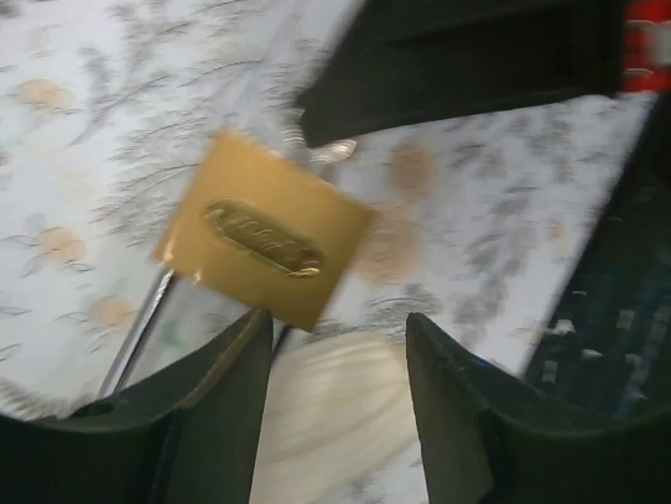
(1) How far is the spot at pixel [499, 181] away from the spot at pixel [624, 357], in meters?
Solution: 0.137
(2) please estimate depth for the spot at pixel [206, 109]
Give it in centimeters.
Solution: 22.1
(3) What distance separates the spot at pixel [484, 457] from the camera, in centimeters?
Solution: 6.7
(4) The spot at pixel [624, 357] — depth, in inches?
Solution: 11.5
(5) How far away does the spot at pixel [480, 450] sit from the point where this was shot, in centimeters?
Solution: 6.9
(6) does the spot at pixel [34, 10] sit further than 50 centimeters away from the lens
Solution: No.
